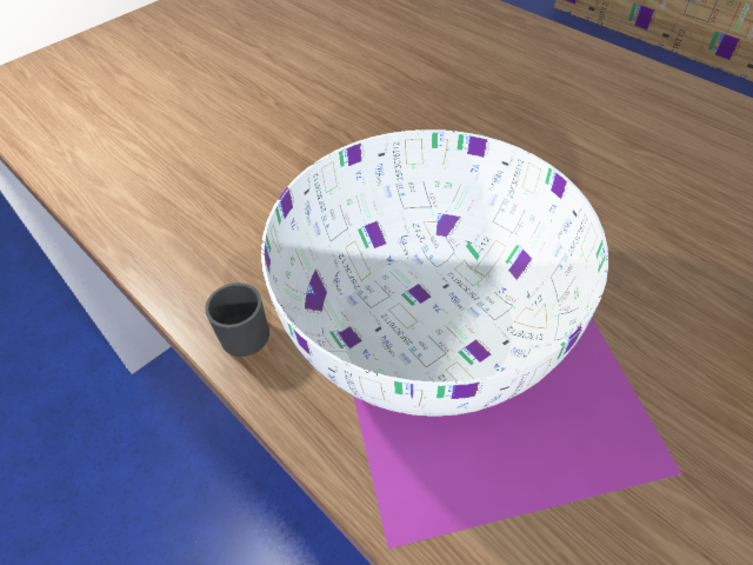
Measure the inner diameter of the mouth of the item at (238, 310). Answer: 38 mm
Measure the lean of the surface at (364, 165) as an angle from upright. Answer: 6°
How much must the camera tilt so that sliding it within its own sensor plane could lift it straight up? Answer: 51°
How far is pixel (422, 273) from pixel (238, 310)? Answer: 161 mm
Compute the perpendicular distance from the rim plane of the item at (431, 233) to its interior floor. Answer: 104 mm
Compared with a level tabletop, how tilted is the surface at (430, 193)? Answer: 67°
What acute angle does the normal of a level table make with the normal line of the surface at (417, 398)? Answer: 85°
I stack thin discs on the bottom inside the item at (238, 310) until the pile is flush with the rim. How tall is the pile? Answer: 36 mm
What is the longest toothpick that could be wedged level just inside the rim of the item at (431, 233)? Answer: 228 mm
